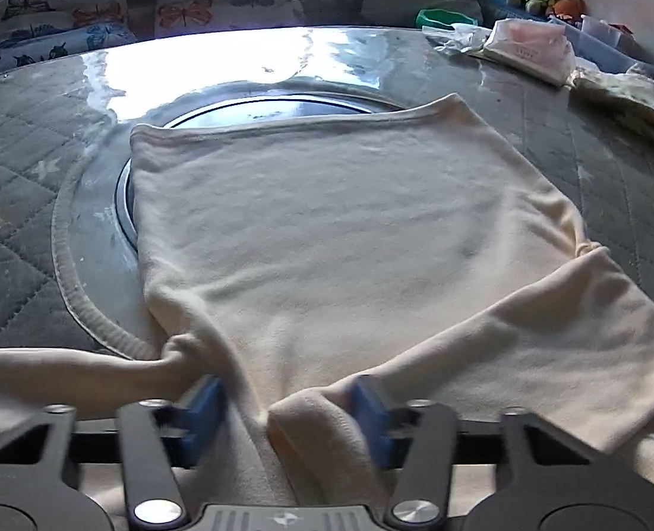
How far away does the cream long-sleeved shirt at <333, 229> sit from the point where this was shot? Approx. 25.1 cm.
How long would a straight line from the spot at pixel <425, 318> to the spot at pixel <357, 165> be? Approx. 13.5 cm.
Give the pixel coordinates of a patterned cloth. <642, 115>
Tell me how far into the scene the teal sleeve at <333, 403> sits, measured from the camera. I can't answer that: there isn't a teal sleeve in the photo.
